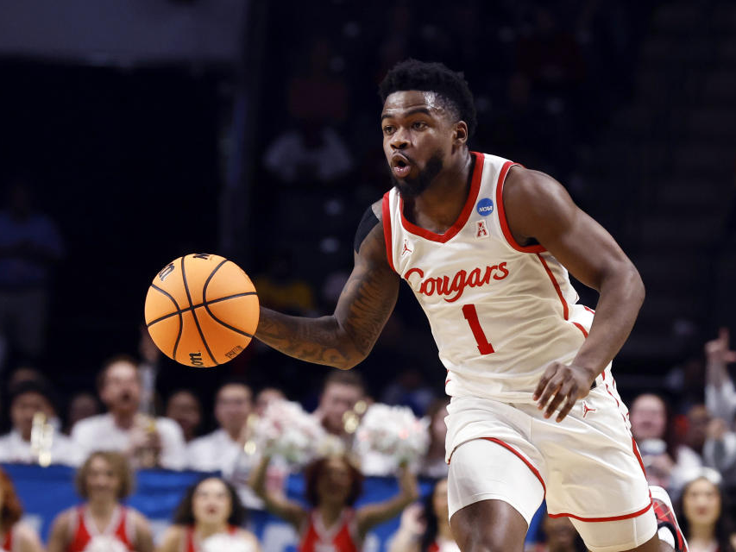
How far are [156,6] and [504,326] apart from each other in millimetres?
16163

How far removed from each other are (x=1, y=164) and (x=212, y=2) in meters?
3.20

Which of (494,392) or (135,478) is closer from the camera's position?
(494,392)

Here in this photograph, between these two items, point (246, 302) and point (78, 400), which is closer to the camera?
point (246, 302)

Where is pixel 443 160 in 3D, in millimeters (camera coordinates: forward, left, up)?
(8852, -278, 427)

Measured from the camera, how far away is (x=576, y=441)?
8.98 m

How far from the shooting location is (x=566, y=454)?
8.98 m

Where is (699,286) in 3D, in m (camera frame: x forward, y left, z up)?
(24.02, -3.33, -0.11)

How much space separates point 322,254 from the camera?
77.9 feet

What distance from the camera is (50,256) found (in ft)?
74.4

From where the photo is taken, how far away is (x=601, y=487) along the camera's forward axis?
29.7 ft

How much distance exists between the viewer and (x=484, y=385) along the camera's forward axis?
912 centimetres

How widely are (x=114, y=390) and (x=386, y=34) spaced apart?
8.46 metres

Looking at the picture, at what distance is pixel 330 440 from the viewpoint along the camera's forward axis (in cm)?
1586

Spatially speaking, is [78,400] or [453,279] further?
[78,400]

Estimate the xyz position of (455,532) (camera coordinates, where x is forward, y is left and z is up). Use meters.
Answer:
(8.53, -0.31, -0.92)

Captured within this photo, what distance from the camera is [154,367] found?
19011 mm

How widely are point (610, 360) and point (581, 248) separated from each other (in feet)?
1.43

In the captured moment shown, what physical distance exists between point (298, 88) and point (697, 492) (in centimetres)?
1016

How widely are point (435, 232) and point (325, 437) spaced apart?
7021 mm

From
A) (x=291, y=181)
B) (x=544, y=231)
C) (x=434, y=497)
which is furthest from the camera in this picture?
(x=291, y=181)

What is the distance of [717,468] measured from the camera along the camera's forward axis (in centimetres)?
1652

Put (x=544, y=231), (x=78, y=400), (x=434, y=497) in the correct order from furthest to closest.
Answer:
(x=78, y=400)
(x=434, y=497)
(x=544, y=231)
